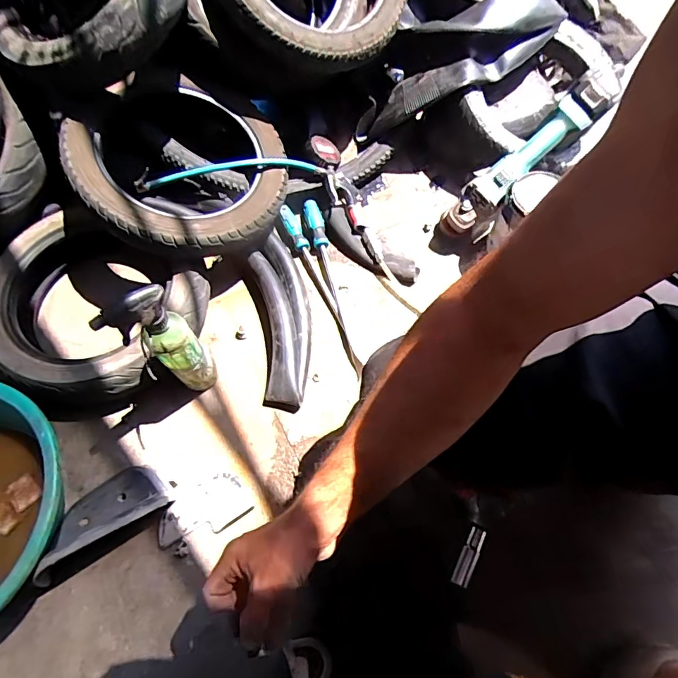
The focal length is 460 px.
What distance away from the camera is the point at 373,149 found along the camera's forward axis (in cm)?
91.6

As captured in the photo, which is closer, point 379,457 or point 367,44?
point 379,457

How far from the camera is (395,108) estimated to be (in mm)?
893

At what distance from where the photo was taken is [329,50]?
766 mm

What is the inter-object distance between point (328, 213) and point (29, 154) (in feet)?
1.646

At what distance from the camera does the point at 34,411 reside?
64.4 cm

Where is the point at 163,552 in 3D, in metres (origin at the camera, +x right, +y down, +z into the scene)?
(-0.254, 0.310, 0.664)

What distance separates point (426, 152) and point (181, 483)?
30.03 inches

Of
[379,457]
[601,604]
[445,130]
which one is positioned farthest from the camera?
[445,130]

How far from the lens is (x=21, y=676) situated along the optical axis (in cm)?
61.0

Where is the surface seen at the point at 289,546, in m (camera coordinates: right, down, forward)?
(-0.043, 0.182, 0.401)

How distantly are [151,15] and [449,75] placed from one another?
51.7 centimetres

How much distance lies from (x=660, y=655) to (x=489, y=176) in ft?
2.380

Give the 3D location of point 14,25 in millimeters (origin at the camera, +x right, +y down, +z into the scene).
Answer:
(-494, -477, 698)

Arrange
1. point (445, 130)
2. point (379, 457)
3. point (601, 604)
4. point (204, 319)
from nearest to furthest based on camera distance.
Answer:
point (379, 457), point (601, 604), point (204, 319), point (445, 130)

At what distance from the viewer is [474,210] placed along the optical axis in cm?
79.8

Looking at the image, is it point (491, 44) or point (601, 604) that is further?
point (491, 44)

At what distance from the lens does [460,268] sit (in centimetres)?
85.4

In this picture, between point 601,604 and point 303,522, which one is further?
point 601,604

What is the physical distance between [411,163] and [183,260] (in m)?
0.500

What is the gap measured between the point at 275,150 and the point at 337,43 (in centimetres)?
20.5

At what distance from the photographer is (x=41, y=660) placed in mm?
616

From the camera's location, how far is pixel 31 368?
686 mm
